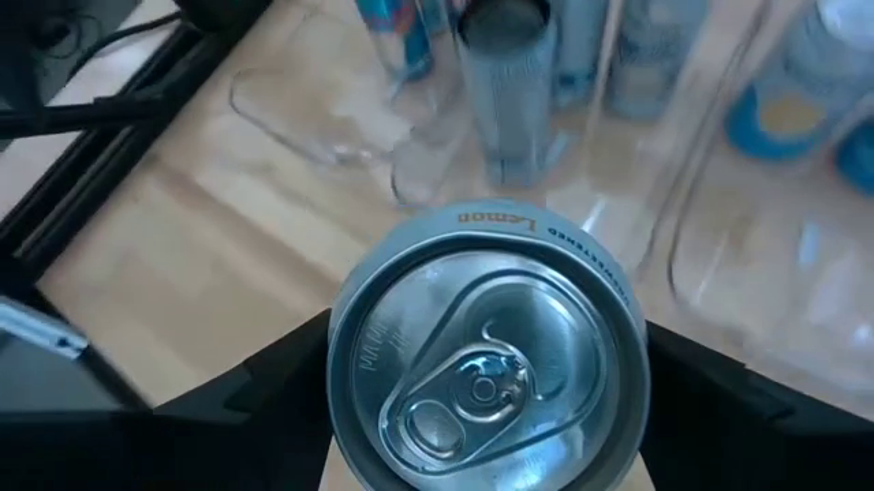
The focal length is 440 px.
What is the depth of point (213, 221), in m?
0.449
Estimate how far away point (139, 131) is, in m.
0.485
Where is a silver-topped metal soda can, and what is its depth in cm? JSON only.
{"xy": [663, 22], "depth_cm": 28.8}
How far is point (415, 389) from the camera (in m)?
0.083
